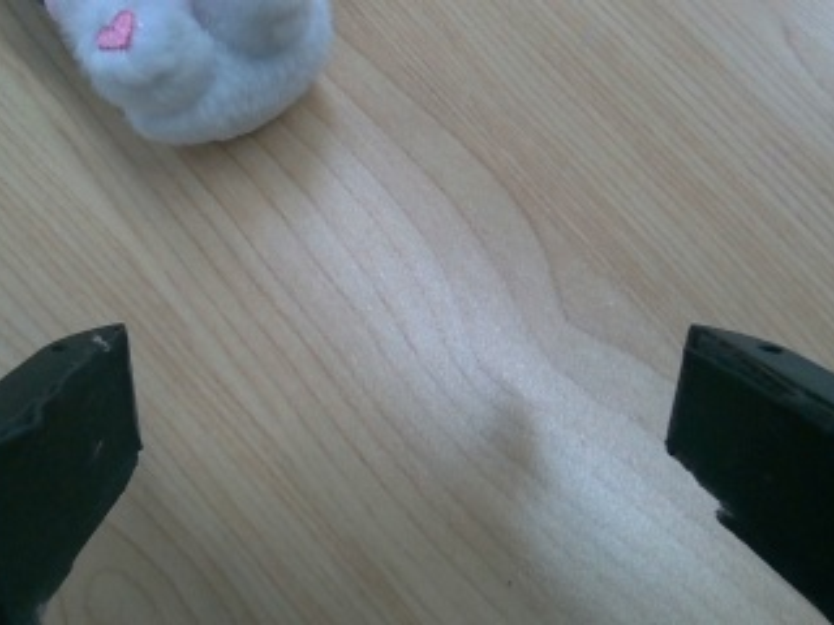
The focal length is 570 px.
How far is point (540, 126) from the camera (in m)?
0.152
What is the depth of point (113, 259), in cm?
14.1
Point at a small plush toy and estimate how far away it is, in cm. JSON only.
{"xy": [204, 66], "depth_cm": 11.2}
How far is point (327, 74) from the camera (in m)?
0.155
